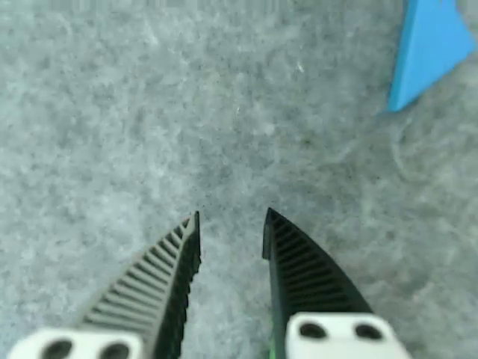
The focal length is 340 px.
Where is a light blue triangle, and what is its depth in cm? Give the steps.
Location: (429, 52)
Edge pixels: (398, 51), (458, 62)
Size in the image = sqrt((458 - 398)^2 + (62 - 51)^2) = 61 px
True size ≈ 2.0 cm
Distance from the camera = focal length * true size / size in the image = 340 * 2.0 / 61 = 11.1 cm
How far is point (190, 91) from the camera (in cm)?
12.5
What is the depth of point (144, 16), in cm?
11.9
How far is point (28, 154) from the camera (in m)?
0.128
